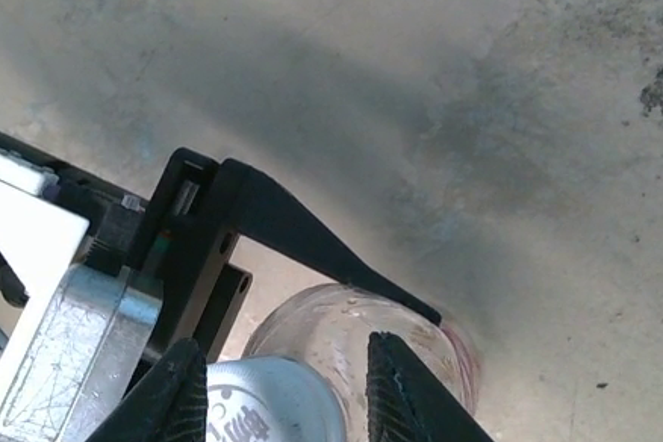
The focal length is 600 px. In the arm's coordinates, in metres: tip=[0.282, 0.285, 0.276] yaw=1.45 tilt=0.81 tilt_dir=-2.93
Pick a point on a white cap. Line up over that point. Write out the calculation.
White cap: pixel (267, 426)
Where the gripper would land: (323, 360)
Gap right in the picture ≈ -0.008 m
Gap up in the picture ≈ -0.011 m
Picture right, in the arm's axes = (cos(yaw), sin(yaw)) = (cos(1.45), sin(1.45)) = (0.121, 0.993)
Picture up, in the arm's axes = (-sin(yaw), cos(yaw)) = (-0.993, 0.121)
Move = gap right × picture right + gap up × picture up = -0.008 × (0.121, 0.993) + (-0.011) × (-0.993, 0.121) = (0.010, -0.009) m
New position = tip + move = (0.282, 0.285) + (0.010, -0.009) = (0.292, 0.276) m
Distance to move = √(0.010² + (-0.009)²) = 0.013 m
Lined up before moving (within 0.02 m)? 0.013 < 0.02, so yes
